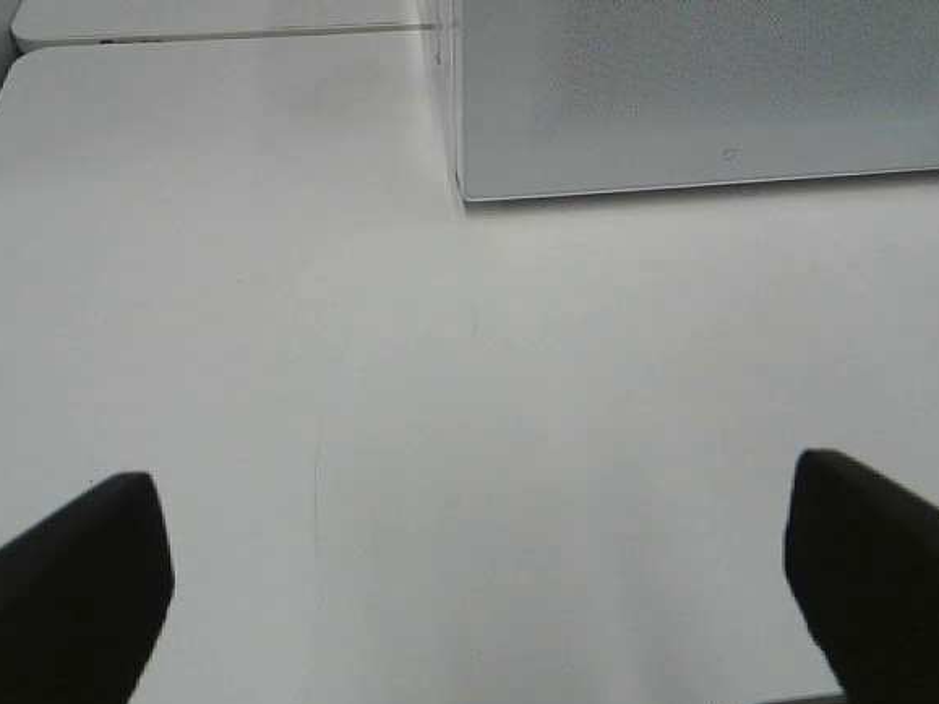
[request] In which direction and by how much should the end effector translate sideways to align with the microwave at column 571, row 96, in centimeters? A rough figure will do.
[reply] 6 to the right
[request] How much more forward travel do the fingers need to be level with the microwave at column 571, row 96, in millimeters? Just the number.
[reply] 403
